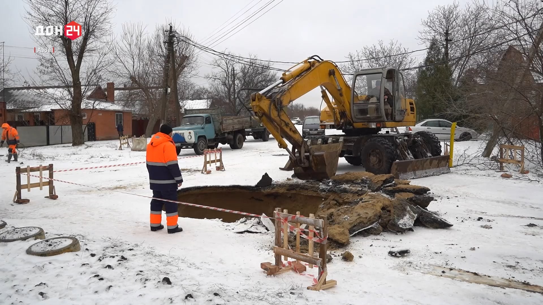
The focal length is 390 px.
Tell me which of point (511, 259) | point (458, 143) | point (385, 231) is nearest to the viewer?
point (511, 259)

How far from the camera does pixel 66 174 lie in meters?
13.8

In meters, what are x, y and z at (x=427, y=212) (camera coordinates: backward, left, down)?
(-7.14, -2.84, 1.10)

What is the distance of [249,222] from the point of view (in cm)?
746

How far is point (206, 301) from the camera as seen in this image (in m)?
3.93

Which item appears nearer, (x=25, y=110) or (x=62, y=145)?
(x=62, y=145)

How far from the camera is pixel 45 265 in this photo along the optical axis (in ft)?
14.9

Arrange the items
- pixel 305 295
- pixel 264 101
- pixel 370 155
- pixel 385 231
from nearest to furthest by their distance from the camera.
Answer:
pixel 305 295
pixel 385 231
pixel 264 101
pixel 370 155

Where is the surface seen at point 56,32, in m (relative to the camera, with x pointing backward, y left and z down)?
(-26.20, 14.37, -8.08)

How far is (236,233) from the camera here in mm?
6949

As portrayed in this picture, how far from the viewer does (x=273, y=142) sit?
27375 mm

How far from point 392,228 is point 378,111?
595 cm

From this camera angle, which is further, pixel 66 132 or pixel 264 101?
pixel 66 132

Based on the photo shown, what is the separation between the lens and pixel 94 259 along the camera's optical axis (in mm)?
4863

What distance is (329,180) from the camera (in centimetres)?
1010

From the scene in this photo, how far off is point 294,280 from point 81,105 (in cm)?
2873

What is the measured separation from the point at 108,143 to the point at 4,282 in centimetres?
2777

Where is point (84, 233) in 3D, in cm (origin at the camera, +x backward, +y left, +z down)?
(-625, 298, 130)

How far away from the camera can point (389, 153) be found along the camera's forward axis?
11367 millimetres

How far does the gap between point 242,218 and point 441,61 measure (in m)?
23.3

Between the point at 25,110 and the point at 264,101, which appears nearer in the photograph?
the point at 264,101

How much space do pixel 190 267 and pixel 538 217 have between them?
262 inches

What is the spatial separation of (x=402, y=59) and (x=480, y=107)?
29411 millimetres
